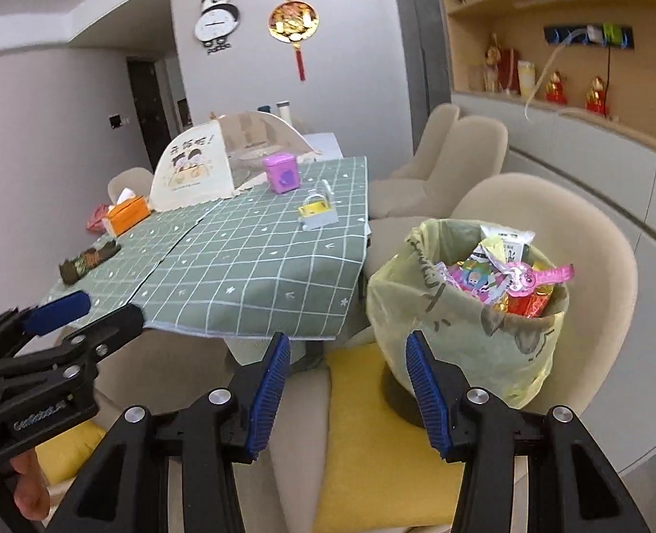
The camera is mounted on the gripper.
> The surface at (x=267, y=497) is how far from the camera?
Around 31.0 in
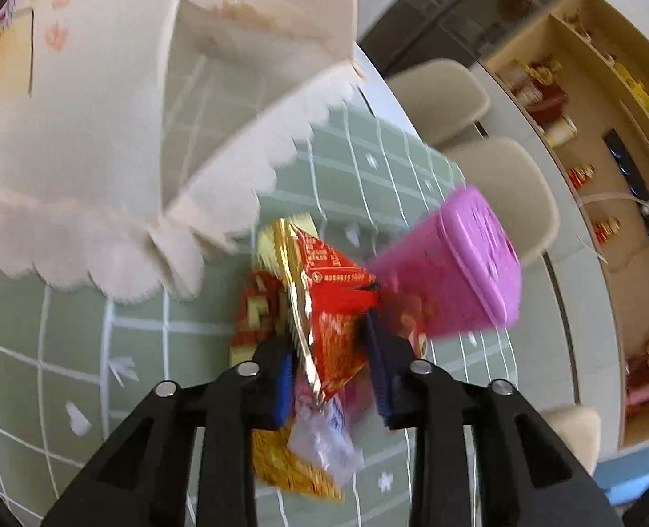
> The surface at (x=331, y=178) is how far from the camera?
Around 8.7 in
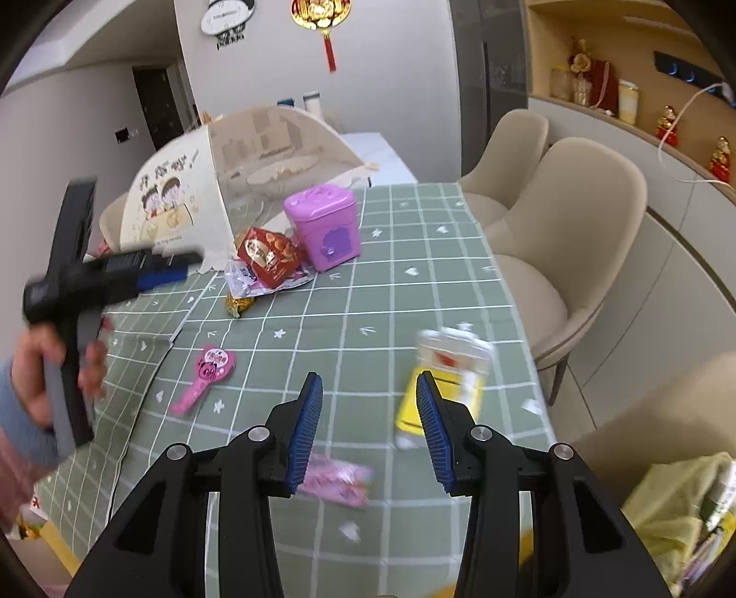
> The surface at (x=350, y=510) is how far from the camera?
Around 6.8 in
